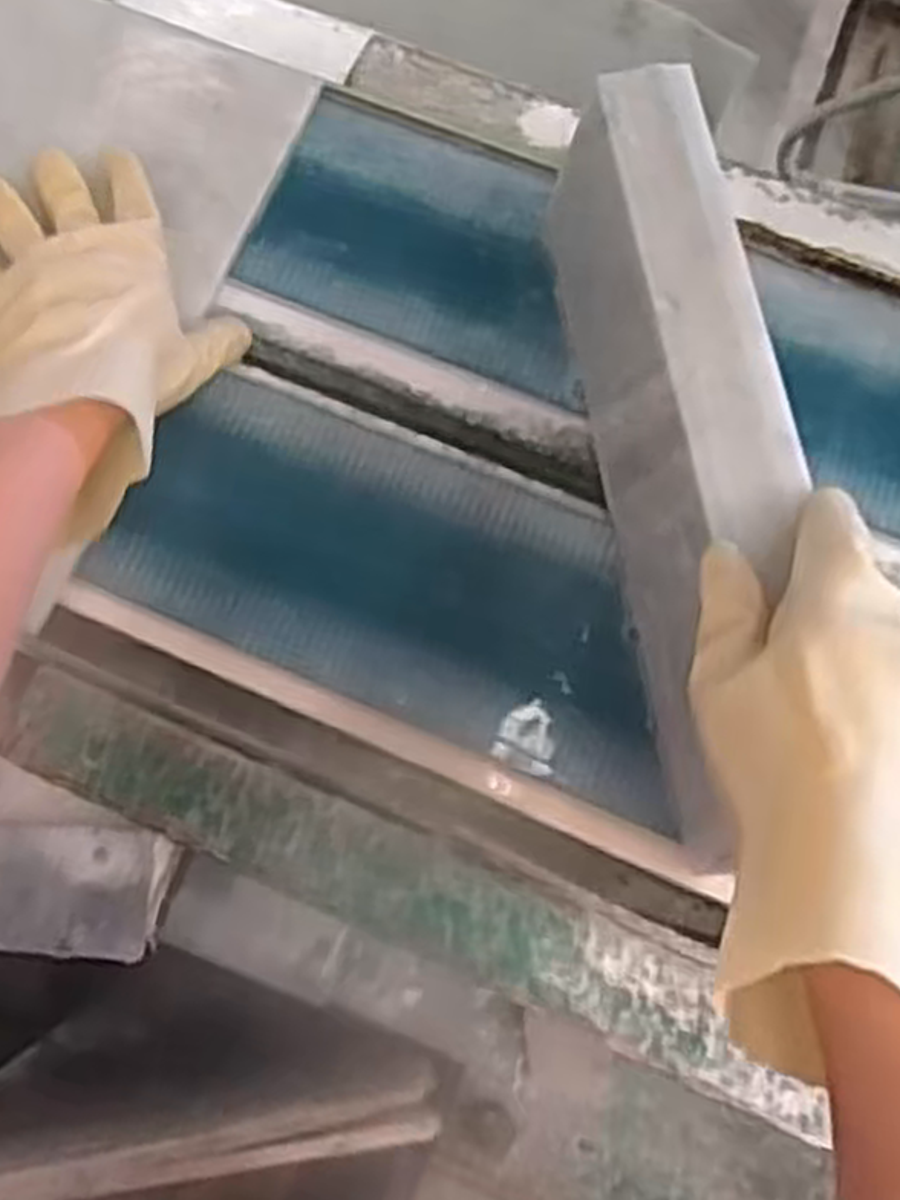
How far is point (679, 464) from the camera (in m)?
0.444
